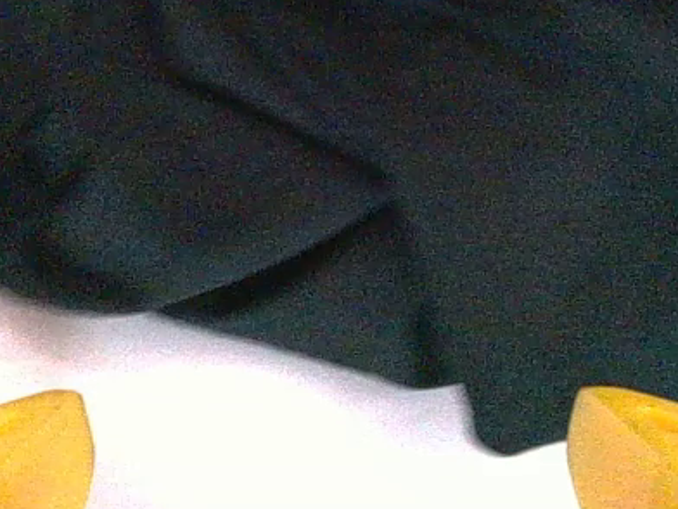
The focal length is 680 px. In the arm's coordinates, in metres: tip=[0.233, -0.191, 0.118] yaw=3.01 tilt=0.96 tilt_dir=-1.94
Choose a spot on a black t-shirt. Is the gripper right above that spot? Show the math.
Black t-shirt: pixel (350, 77)
Spot straight below the gripper: (209, 469)
Error right in the picture ≈ 0.019 m
Error up in the picture ≈ 0.089 m
Picture right, in the arm's axes = (cos(yaw), sin(yaw)) = (cos(3.01), sin(3.01)) = (-0.991, 0.131)
Picture up, in the arm's axes = (-sin(yaw), cos(yaw)) = (-0.131, -0.991)
Move = error right × picture right + error up × picture up = 0.019 × (-0.991, 0.131) + 0.089 × (-0.131, -0.991) = (-0.030, -0.086) m
New position = tip + move = (0.233, -0.191) + (-0.030, -0.086) = (0.203, -0.277) m
Length of the move = √((-0.030)² + (-0.086)²) = 0.091 m
Lined up (within 0.02 m)? 0.091 ≥ 0.02, so no
